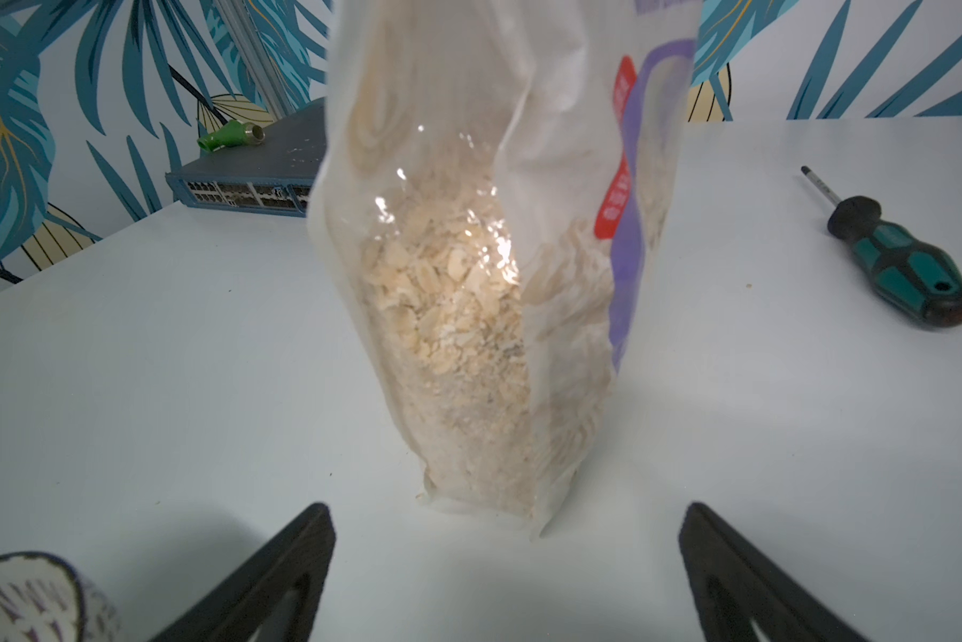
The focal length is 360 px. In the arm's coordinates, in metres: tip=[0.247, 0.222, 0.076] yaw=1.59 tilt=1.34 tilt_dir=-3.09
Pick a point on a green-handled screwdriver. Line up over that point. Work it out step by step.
Green-handled screwdriver: at (914, 275)
Where the gripper would land: (532, 599)
Error right in the image ≈ 0.205 m
Error up in the image ≈ 0.115 m
Image right, in the arm's axes = (cos(yaw), sin(yaw)) = (cos(1.59), sin(1.59)) = (-0.019, 1.000)
Image up, in the arm's axes = (-sin(yaw), cos(yaw)) = (-1.000, -0.019)
Move = error right · image right + error up · image up = 0.205 · (-0.019, 1.000) + 0.115 · (-1.000, -0.019) = (-0.119, 0.203) m
Target = tip + move = (0.247, 0.222) + (-0.119, 0.203) = (0.128, 0.425) m
Length of the move = √((-0.119)² + 0.203²) = 0.235 m
Lined up before moving (within 0.02 m)? 0.235 ≥ 0.02, so no
